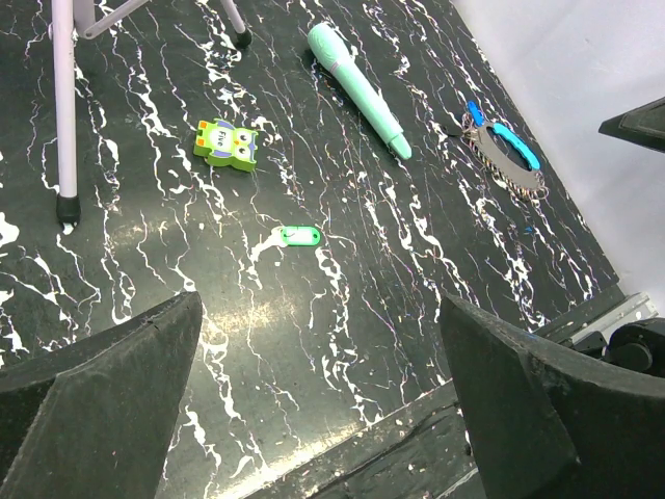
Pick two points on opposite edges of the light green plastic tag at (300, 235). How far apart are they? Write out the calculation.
True span ≈ 4.8 cm
Edge pixels: (281, 235), (320, 237)
Span in pixels = √((320 - 281)² + (237 - 235)²) = 39 px
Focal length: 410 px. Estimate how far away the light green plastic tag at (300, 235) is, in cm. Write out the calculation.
Depth = focal length × true span / span in pixels = 410 × 4.8 / 39 = 50.5 cm
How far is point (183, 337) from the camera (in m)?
0.13
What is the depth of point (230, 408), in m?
0.38
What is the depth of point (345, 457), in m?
0.41
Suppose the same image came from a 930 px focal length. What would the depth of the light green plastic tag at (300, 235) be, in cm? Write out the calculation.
Depth = focal length × true span / span in pixels = 930 × 4.8 / 39 = 114.5 cm
